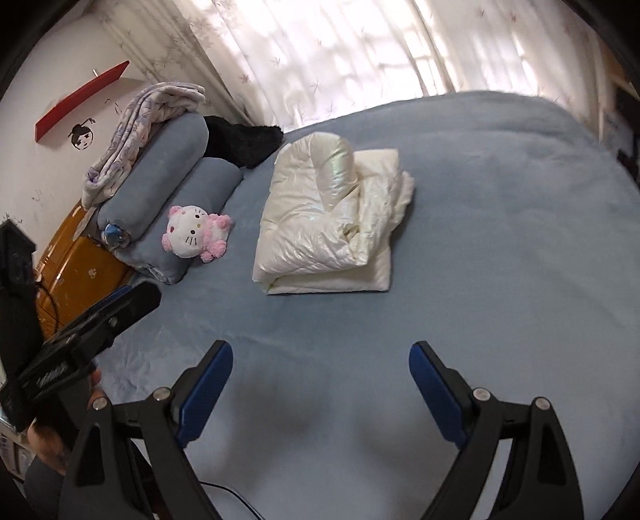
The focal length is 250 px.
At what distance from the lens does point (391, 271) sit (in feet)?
1.294

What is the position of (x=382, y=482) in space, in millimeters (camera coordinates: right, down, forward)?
(77, 258, 220)

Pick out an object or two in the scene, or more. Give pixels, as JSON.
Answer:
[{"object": "wooden nightstand", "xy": [76, 260]}]

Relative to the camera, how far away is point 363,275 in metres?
0.377

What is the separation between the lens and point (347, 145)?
0.337 m

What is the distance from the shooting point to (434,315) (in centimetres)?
31.9

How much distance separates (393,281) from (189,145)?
3.038 feet

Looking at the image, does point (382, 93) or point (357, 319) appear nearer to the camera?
point (357, 319)

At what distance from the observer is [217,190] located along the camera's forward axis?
2.910ft

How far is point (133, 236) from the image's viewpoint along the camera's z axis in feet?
2.245

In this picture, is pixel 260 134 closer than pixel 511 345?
No

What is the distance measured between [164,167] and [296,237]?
2.354 ft

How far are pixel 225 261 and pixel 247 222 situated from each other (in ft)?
0.464

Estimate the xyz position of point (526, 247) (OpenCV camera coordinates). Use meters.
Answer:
(0.327, -0.046, 0.289)

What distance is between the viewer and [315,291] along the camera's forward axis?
17.25 inches

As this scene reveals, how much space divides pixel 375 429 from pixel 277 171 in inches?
18.30

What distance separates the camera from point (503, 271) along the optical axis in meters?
0.294
